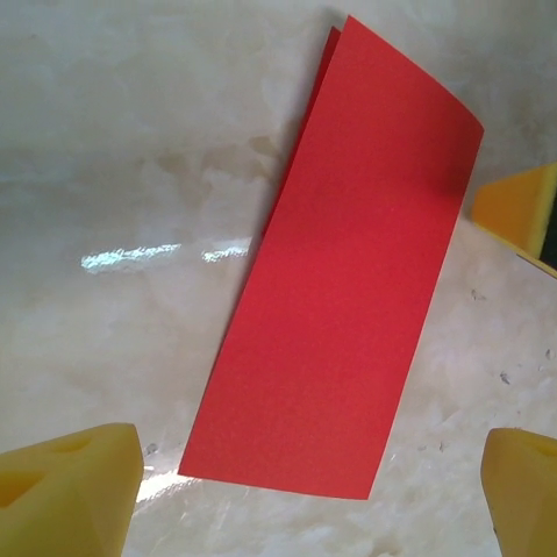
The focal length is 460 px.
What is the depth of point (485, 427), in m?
0.260
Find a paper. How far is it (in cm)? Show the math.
Location: (345, 278)
Opposite edges: (271, 489), (415, 65)
Span in the image = √((415 − 271)² + (489 − 65)²) = 448 px
Actual span ≈ 20.2 cm
Distance = focal length × actual span / span in the image = 460 × 20.2 / 448 = 20.7 cm
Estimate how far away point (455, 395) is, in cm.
24.6
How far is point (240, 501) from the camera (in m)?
0.185
